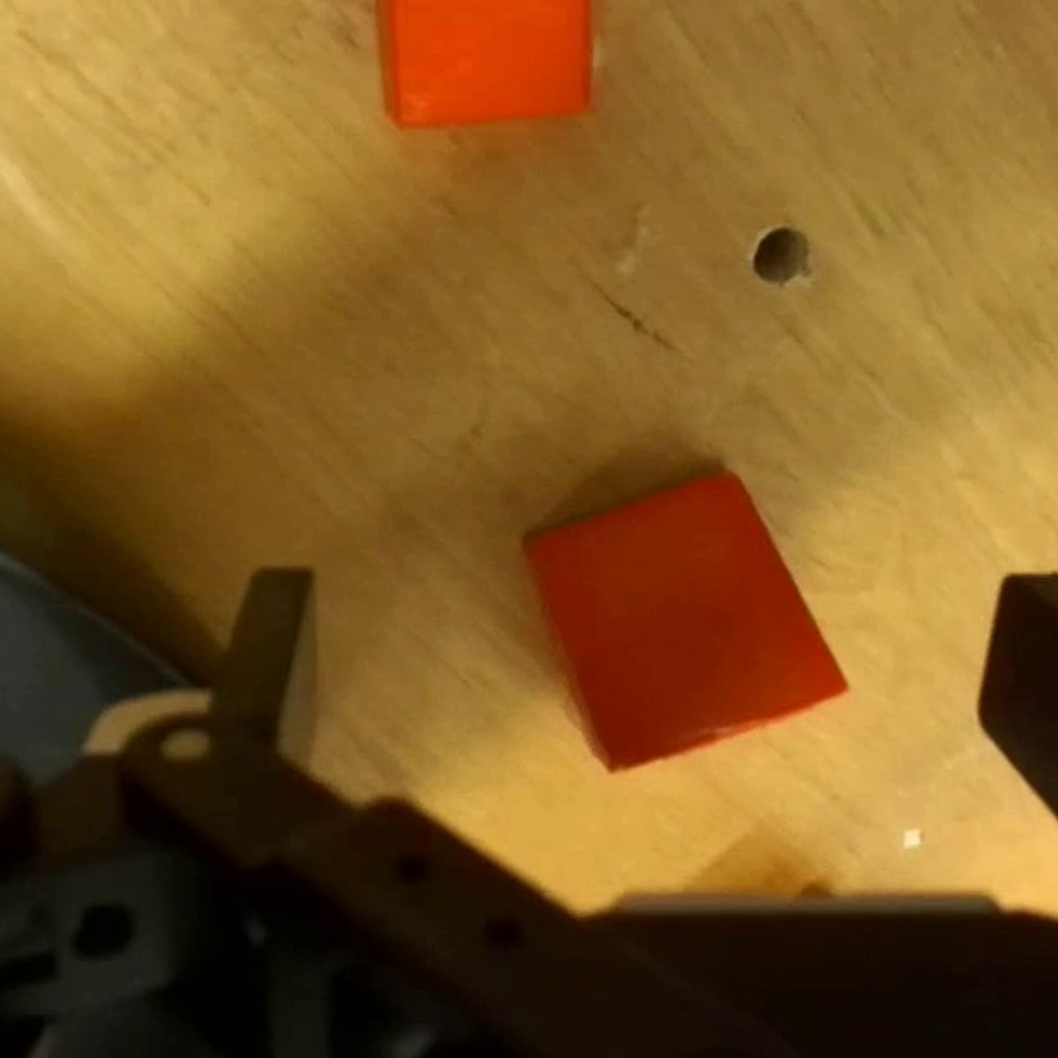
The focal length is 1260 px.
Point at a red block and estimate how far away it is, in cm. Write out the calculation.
Position in the image: (694, 647)
Edge pixels: (563, 660), (792, 579)
Size in pixels = sqrt((792 - 563)^2 + (660 - 579)^2) = 243 px
Real size: about 4.0 cm
Depth = focal length * real size / size in pixels = 1260 * 4.0 / 243 = 20.7 cm
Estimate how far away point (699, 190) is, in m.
0.202
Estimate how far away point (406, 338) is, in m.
0.205
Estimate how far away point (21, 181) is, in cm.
18.6
